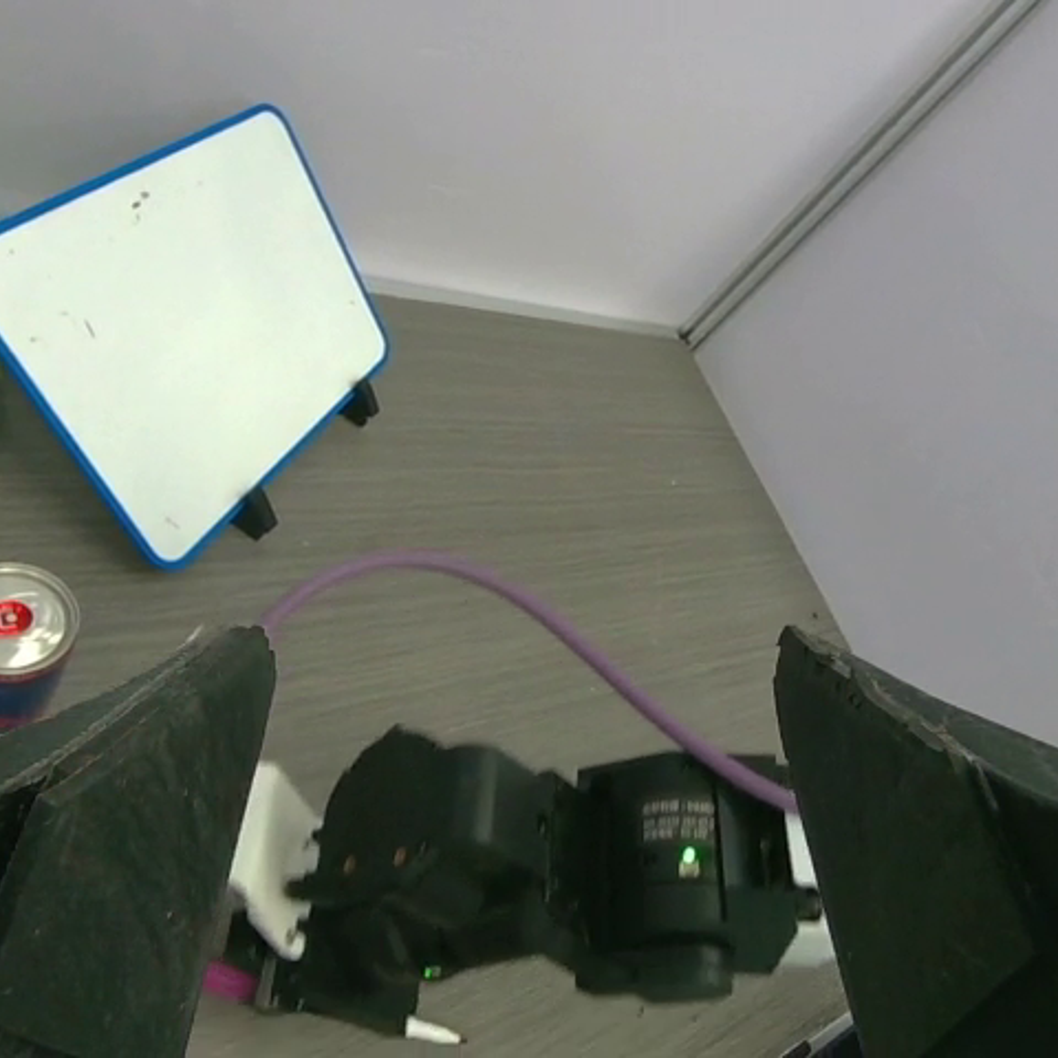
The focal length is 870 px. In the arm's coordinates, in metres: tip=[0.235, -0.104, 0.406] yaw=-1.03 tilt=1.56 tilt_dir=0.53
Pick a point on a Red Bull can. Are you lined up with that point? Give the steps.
Red Bull can: at (5, 618)
Spot straight below the gripper: (103, 1011)
Gap right in the picture ≈ -0.095 m
Gap up in the picture ≈ 0.117 m
Picture right, in the arm's axes = (cos(yaw), sin(yaw)) = (cos(-1.03), sin(-1.03)) = (0.515, -0.857)
Picture up, in the arm's axes = (-sin(yaw), cos(yaw)) = (0.857, 0.515)
Move = gap right · picture right + gap up · picture up = -0.095 · (0.515, -0.857) + 0.117 · (0.857, 0.515) = (0.051, 0.142) m
Target = tip + move = (0.235, -0.104) + (0.051, 0.142) = (0.286, 0.038) m
Length of the move = √(0.051² + 0.142²) = 0.151 m
Lined up (within 0.02 m)? 0.151 ≥ 0.02, so no
